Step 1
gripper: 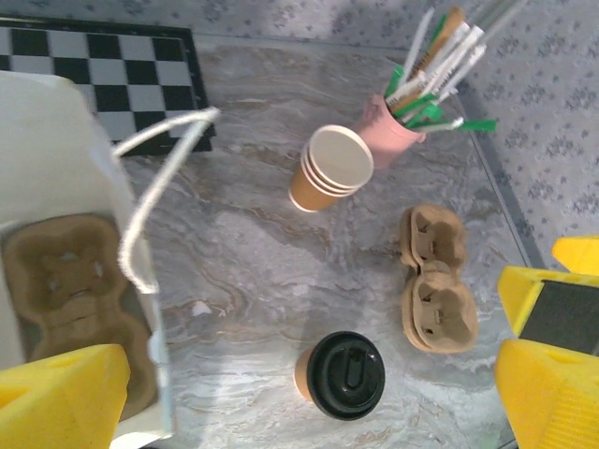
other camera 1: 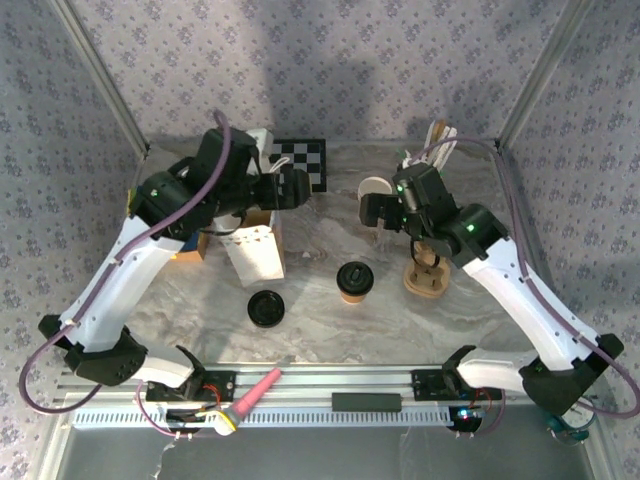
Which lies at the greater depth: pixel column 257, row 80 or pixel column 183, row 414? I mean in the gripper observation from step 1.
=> pixel column 257, row 80
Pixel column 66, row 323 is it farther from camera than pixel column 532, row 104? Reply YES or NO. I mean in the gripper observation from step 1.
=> NO
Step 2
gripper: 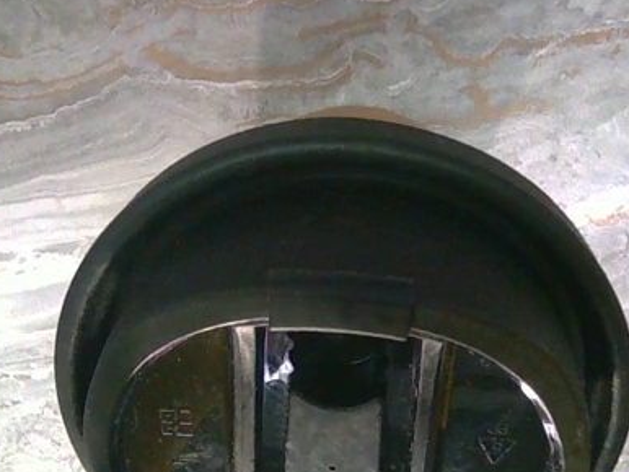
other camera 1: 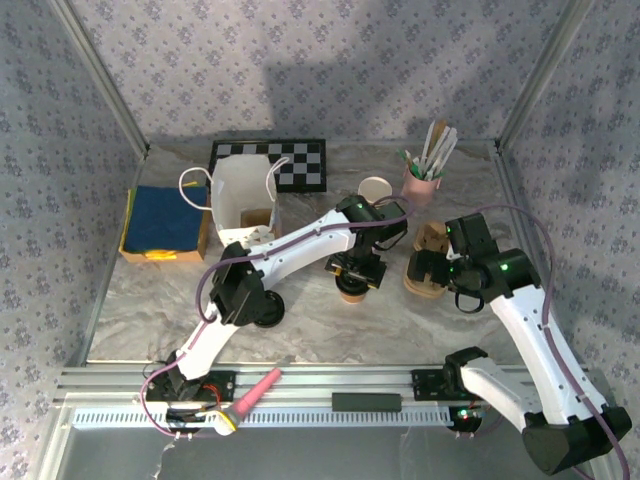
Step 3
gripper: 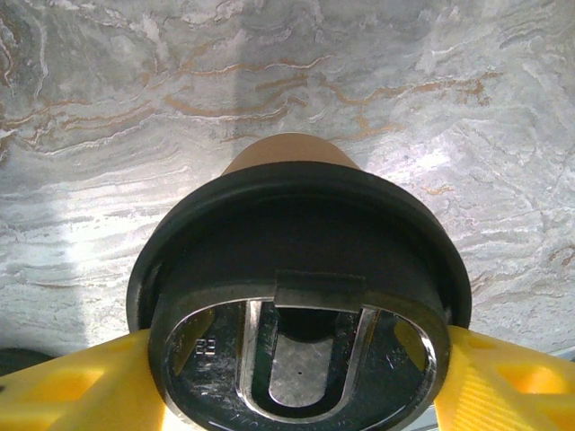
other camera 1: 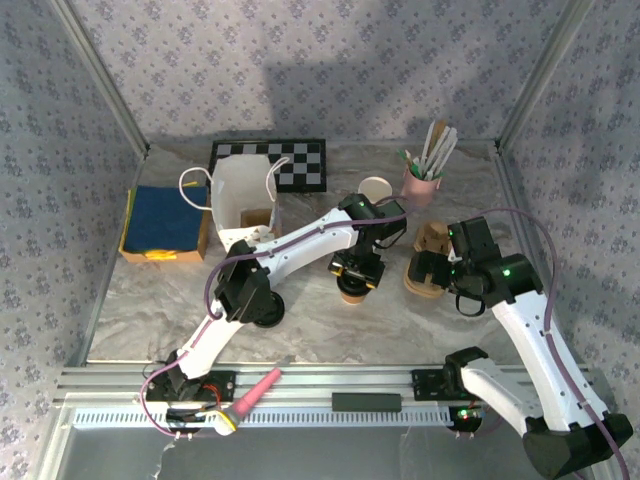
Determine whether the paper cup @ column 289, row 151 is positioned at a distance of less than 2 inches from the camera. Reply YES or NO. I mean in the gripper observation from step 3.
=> NO
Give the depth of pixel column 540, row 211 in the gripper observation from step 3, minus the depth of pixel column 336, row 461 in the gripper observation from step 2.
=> 3.9 inches
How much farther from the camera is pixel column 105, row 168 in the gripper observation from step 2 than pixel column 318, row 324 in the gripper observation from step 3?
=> 4.3 inches
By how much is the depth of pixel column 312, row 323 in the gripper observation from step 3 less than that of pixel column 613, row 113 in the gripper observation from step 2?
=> 3.8 inches
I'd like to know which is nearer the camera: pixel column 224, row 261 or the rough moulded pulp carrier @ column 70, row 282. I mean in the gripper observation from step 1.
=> the rough moulded pulp carrier @ column 70, row 282
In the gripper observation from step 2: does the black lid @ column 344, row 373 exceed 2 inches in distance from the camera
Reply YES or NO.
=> YES
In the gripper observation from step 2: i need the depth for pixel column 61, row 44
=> roughly 6.7 inches
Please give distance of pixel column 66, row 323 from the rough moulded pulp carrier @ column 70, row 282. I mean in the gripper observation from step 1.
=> roughly 2.5 inches
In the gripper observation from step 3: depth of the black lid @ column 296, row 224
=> roughly 2.8 inches
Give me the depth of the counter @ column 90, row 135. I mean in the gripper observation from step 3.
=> roughly 6.3 inches
